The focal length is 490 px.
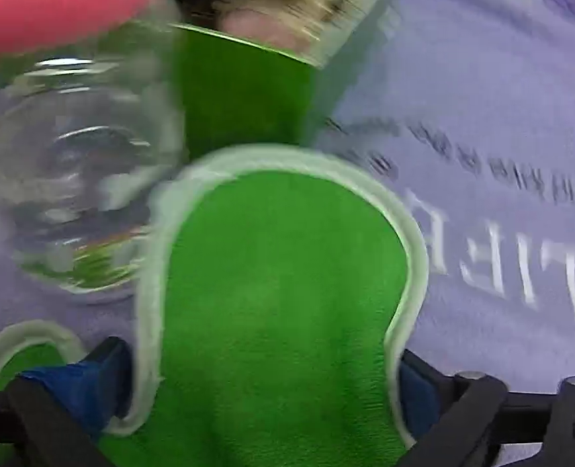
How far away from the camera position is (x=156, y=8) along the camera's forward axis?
120mm

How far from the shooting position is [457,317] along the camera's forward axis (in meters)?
0.19

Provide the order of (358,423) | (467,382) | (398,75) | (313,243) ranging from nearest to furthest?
(467,382) → (358,423) → (313,243) → (398,75)

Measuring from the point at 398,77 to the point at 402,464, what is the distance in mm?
260

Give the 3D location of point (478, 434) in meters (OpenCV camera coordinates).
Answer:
(0.031, 0.032, 0.071)

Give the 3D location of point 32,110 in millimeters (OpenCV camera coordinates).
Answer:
(-64, -31, 109)

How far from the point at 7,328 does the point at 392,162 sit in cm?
18.3

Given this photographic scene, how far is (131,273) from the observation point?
6.56 inches

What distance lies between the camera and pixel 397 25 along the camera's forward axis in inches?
12.95

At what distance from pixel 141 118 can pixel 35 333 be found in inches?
2.83

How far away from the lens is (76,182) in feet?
0.42

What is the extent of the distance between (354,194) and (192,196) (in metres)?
0.05

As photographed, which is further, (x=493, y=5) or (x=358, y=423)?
(x=493, y=5)

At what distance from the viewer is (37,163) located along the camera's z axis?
0.393ft

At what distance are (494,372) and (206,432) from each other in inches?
4.48

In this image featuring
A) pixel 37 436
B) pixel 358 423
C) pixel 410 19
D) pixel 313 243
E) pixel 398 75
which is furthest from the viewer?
pixel 410 19

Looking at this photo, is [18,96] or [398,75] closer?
[18,96]

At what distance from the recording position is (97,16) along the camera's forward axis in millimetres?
98

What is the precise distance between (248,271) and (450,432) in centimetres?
7.7

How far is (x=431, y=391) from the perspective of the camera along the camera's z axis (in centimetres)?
10.1

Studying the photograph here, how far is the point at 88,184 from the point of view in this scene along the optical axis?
0.428 ft

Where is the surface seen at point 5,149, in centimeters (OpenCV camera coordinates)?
(-7.5, -2.3, 11.6)

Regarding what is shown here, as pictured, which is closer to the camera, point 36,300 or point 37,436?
point 37,436
